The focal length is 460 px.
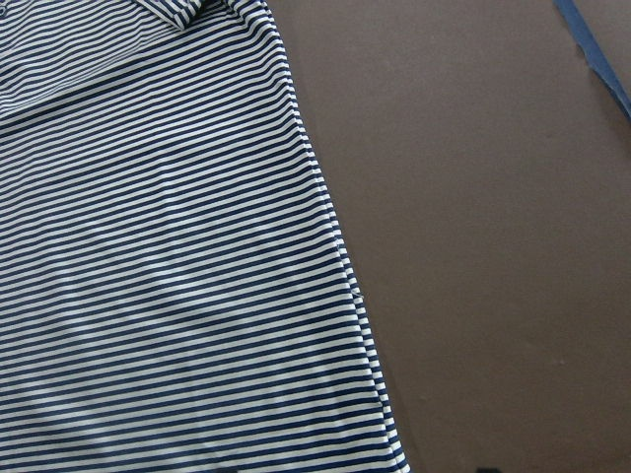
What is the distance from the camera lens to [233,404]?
281 millimetres

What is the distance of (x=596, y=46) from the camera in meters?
0.271

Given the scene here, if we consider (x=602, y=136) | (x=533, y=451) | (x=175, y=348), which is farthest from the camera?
(x=175, y=348)

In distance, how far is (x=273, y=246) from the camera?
296 millimetres

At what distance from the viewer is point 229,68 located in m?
0.335

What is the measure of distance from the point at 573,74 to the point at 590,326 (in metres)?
0.148

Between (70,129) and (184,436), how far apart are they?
24.9 cm

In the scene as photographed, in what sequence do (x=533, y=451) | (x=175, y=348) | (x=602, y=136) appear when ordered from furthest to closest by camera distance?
(x=175, y=348)
(x=602, y=136)
(x=533, y=451)

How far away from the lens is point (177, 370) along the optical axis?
295mm

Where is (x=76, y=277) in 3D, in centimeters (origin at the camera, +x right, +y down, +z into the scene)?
(-17.3, 3.1, 32.9)

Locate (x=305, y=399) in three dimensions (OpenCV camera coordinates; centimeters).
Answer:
(-0.7, 9.8, 27.1)

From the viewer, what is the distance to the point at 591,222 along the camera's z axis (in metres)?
0.252

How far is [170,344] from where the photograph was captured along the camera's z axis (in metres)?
0.300

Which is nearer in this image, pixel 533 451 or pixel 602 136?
pixel 533 451

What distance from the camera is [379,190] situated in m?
0.287

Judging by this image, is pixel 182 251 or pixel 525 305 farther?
pixel 182 251

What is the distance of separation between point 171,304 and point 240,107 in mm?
145

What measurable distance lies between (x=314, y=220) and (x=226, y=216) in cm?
6.2

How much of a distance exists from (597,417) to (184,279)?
9.94 inches

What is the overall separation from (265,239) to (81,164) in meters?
0.164

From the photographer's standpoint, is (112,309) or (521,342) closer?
(521,342)

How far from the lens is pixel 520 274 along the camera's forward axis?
25.6 centimetres

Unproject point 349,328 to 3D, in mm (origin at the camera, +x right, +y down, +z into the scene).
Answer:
(19, 55, 270)
